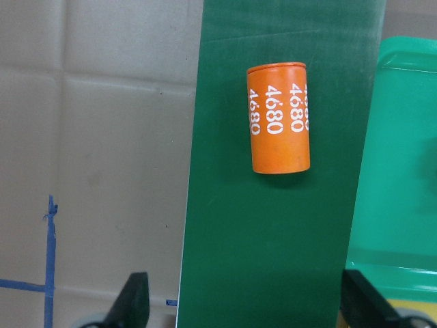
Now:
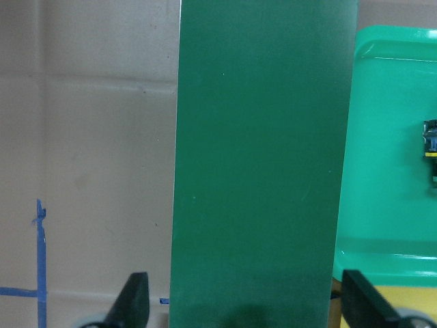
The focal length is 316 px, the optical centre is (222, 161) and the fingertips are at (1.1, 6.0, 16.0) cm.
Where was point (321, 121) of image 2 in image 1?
[340, 128]
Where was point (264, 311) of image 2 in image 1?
[270, 313]
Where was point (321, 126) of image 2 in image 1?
[340, 133]
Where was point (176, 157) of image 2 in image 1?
[192, 160]
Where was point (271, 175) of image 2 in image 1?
[286, 180]
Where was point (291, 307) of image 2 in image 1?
[298, 311]
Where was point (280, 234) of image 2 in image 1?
[291, 239]
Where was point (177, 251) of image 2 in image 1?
[188, 254]
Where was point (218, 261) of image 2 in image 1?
[228, 264]
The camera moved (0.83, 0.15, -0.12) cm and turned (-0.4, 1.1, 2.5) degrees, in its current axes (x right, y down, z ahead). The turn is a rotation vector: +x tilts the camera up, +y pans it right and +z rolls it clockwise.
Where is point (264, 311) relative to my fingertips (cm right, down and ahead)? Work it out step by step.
Same point in image 1: (270, 313)
Lens distortion: small
Corrected for the turn = (270, 313) rotated by (0.4, -1.1, -2.5) degrees = (270, 308)
Disparity in x = 270 - 264 = 6 px, too small to triangulate
Depth ≈ 29.2 cm
Right of the camera = (x - centre x) × depth / focal length = (264 - 222) × 29.2 / 316 = 3.9 cm
Down from the camera = (y - centre y) × depth / focal length = (311 - 161) × 29.2 / 316 = 13.9 cm
Offset = (right, down, depth) - fingertips = (3.9, 13.9, 29.2) - (1.1, 6.0, 16.0) = (2.8, 7.9, 13.2) cm
Is that point where the fingertips would close? no
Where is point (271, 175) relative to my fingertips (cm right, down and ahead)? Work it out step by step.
Same point in image 1: (286, 180)
Lens distortion: small
Corrected for the turn = (286, 180) rotated by (0.4, -1.1, -2.5) degrees = (280, 175)
Disparity in x = 280 - 271 = 9 px, too small to triangulate
Depth ≈ 27.6 cm
Right of the camera = (x - centre x) × depth / focal length = (271 - 222) × 27.6 / 316 = 4.3 cm
Down from the camera = (y - centre y) × depth / focal length = (175 - 161) × 27.6 / 316 = 1.2 cm
Offset = (right, down, depth) - fingertips = (4.3, 1.2, 27.6) - (1.1, 6.0, 16.0) = (3.2, -4.8, 11.6) cm
Is that point where the fingertips would close? no
